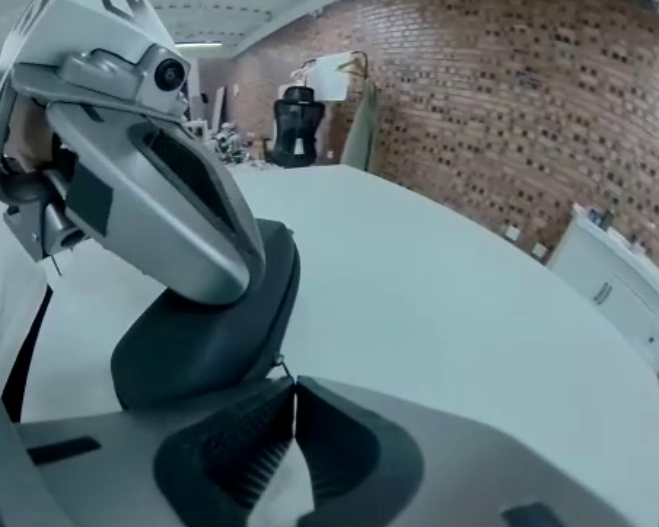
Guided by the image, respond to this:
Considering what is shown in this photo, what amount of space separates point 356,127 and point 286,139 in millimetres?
682

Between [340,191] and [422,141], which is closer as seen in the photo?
[340,191]

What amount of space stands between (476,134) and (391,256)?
1.959 m

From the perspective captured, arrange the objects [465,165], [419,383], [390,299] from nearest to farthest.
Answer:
1. [419,383]
2. [390,299]
3. [465,165]

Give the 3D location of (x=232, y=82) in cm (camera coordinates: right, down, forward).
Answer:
(-240.8, -495.0, 462.9)

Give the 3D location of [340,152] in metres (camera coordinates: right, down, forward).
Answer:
(0.169, -1.437, 2.717)

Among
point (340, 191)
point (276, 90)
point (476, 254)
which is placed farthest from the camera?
point (276, 90)

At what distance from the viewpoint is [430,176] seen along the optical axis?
1955 millimetres

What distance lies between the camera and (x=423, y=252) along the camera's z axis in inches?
11.18

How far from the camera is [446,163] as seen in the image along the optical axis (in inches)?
70.79

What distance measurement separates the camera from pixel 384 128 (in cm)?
214.5

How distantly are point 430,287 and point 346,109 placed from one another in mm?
2880

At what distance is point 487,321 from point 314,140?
2413mm

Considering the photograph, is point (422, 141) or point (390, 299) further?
point (422, 141)

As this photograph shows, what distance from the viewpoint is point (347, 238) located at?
0.950ft

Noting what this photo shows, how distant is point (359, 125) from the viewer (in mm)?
1849

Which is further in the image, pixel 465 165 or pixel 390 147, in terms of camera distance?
pixel 390 147

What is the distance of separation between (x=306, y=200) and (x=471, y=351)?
0.319 meters

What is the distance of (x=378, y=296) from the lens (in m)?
0.210

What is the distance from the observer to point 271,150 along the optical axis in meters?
2.156

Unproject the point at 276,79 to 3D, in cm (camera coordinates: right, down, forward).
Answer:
(-82.9, -331.8, 323.3)

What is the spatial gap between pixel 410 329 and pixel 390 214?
0.765ft

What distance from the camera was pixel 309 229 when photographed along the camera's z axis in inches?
11.68
